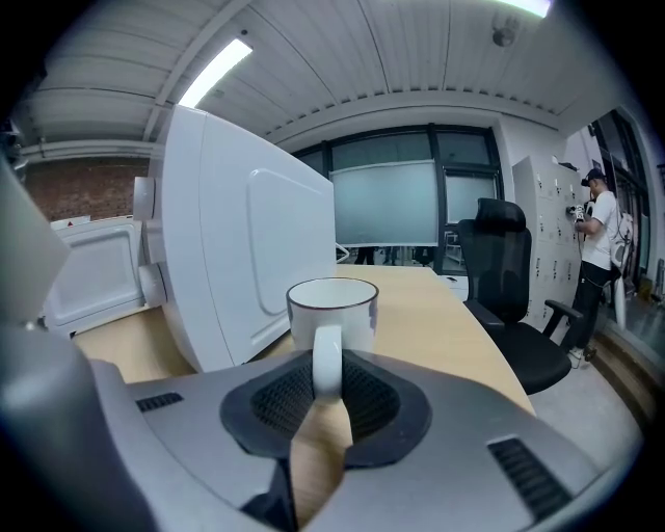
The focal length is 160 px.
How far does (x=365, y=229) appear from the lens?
2440 millimetres

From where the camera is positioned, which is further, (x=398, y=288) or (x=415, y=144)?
(x=415, y=144)

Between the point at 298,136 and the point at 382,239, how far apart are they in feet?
7.170

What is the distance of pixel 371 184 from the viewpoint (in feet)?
7.341

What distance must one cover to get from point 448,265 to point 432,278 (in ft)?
6.768

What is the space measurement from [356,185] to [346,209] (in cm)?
42.2

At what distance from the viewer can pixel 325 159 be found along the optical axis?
93.75 inches

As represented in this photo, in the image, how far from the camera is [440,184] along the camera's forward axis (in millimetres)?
1799

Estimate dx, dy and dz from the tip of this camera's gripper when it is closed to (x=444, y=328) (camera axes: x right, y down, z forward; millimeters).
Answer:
(209, 49, 125)

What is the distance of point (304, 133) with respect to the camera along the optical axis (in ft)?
6.740

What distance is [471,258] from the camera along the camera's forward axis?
0.690 meters

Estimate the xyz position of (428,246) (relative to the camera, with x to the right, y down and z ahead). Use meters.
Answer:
(1.504, -0.361, 2.136)

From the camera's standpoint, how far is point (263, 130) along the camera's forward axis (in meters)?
2.083

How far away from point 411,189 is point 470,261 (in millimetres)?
1813

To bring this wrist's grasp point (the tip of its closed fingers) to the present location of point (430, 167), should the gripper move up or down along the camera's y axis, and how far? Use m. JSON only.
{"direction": "up", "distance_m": 1.557}

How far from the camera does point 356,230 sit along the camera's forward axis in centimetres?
249.9

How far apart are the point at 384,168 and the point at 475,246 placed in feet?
6.617

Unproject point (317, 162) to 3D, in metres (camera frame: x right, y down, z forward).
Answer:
(-0.203, -1.944, 2.511)

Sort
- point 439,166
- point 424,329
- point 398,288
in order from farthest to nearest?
point 439,166
point 398,288
point 424,329

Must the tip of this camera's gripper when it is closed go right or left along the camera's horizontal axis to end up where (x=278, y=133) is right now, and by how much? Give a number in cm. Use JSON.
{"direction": "left", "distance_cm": 84.4}

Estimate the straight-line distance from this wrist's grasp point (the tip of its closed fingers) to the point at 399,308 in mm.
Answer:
279

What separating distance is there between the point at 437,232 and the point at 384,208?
0.862m

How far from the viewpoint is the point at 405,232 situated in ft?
7.240

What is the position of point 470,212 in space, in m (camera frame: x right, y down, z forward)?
(2.021, -0.833, 1.737)

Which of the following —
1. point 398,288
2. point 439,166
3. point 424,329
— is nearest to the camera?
point 424,329

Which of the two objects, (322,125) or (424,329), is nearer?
(424,329)
